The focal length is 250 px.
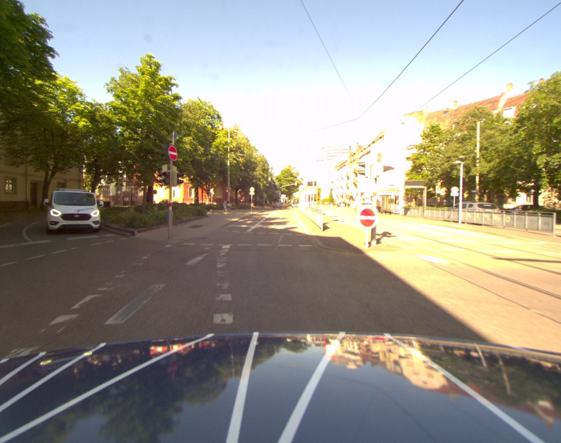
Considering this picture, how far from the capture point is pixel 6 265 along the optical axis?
592 centimetres

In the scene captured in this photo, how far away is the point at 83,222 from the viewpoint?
34.0 feet

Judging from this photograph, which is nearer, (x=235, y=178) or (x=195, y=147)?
(x=195, y=147)

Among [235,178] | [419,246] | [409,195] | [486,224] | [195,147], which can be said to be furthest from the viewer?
[409,195]

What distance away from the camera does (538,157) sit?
22652mm

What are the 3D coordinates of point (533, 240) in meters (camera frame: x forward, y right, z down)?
(12.21, 10.75, 0.77)

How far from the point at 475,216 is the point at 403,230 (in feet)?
14.5

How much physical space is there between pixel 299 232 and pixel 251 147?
44.5 m

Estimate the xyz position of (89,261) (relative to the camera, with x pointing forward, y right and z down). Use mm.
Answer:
(6508, -5227, 1081)

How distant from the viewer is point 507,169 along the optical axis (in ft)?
80.0

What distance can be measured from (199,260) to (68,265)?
325 centimetres

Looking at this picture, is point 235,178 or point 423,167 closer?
point 235,178

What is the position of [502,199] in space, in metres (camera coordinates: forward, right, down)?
(47.06, 37.07, -3.85)

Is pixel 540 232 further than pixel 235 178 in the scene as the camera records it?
No

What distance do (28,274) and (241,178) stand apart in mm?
37188

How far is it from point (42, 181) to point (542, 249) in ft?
139

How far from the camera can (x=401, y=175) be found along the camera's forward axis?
191ft

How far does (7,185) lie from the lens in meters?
23.7

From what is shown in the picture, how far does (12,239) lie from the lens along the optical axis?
918cm

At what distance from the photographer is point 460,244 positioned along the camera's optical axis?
11.4m

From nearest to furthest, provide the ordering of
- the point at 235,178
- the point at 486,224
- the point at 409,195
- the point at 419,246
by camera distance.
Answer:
the point at 419,246
the point at 486,224
the point at 235,178
the point at 409,195

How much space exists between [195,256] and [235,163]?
28.6 metres

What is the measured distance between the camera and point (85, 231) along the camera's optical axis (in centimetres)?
1038
